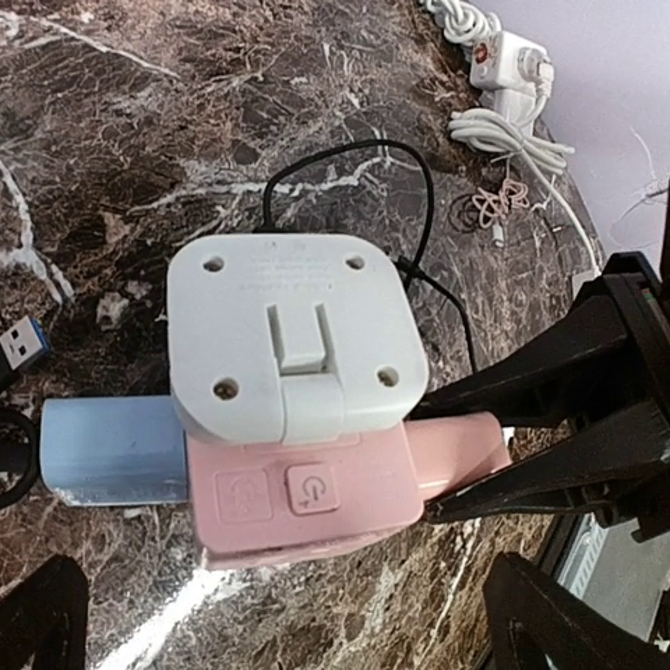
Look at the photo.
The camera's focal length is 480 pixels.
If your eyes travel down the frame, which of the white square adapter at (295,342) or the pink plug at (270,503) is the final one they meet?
the pink plug
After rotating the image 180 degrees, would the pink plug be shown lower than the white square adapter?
no
